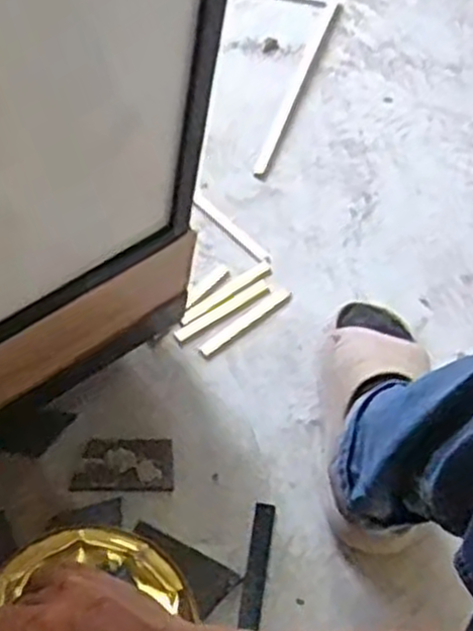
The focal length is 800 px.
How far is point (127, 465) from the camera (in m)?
0.855
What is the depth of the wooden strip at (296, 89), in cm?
111.5
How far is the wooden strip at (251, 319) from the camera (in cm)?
95.0
